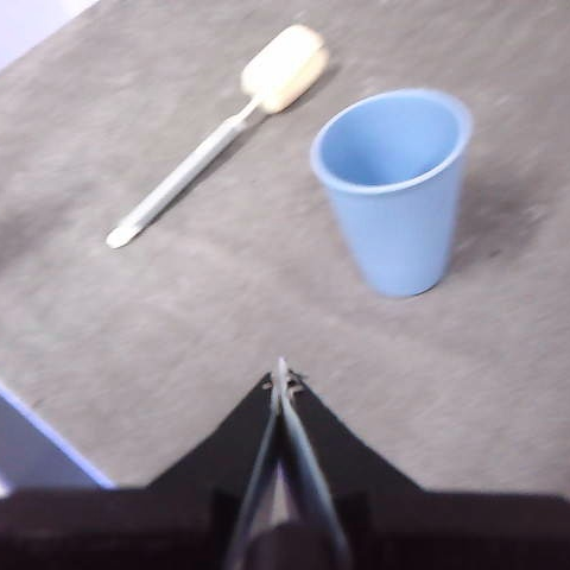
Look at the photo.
I need the width of the cup at <388, 154>. The physical width of the cup at <388, 154> comes out to 8.0 centimetres.
How much does the cup at <388, 154> measure along its longest side? At its longest, the cup at <388, 154> measures roughly 11.8 centimetres.
Find the distance between the cup at <388, 154> and the camera. The cup at <388, 154> is at a depth of 33.8 centimetres.
